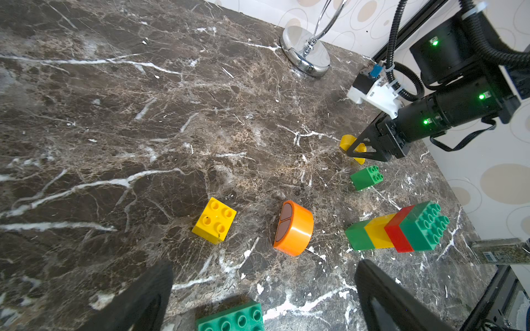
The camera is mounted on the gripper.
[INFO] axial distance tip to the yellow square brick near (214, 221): 8 centimetres
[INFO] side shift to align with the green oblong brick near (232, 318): 3 centimetres left
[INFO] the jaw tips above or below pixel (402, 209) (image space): below
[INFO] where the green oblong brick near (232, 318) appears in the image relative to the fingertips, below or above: below
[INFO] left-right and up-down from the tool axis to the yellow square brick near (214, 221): 5 centimetres left; 4 centimetres down
